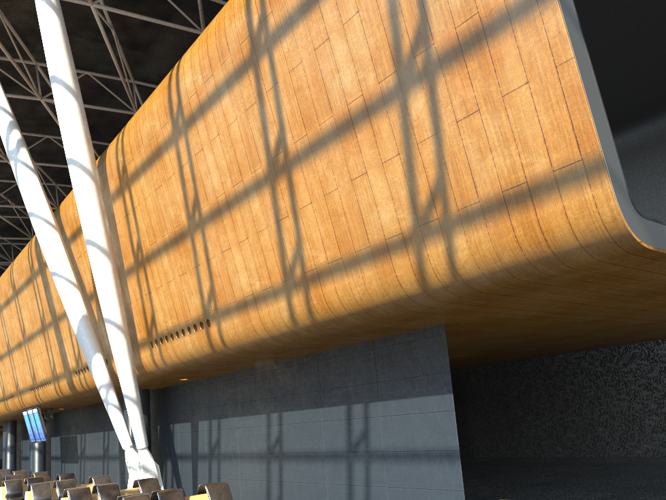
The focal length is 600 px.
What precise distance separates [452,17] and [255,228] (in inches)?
173

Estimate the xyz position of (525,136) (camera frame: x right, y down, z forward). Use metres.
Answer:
(1.83, -1.07, 5.86)

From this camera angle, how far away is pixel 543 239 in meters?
5.86

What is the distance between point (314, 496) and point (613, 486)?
19.4ft

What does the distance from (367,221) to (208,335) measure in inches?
189

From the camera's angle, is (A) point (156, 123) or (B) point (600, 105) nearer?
(B) point (600, 105)

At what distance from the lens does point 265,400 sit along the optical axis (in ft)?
41.5

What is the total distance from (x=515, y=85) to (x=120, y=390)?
47.2 ft

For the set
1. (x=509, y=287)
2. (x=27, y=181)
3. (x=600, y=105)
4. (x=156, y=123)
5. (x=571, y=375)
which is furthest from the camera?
(x=571, y=375)

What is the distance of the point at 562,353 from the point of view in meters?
16.5

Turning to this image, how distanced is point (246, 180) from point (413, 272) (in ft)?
11.4

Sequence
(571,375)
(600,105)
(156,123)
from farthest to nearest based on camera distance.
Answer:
(571,375)
(156,123)
(600,105)

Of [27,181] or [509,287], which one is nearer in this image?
[509,287]

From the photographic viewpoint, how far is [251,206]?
9401 millimetres

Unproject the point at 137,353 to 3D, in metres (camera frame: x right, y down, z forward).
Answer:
(-4.49, 2.38, 13.62)

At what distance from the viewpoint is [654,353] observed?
54.4ft

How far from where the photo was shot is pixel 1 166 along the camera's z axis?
34.8 meters

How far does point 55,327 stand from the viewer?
58.8 ft

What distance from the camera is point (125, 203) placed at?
12821 millimetres

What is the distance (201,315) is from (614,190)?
778 centimetres

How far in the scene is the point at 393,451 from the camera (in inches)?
375

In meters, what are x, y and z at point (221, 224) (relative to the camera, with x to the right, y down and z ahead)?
(-1.86, -0.42, 10.12)

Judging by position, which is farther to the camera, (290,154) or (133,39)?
(133,39)
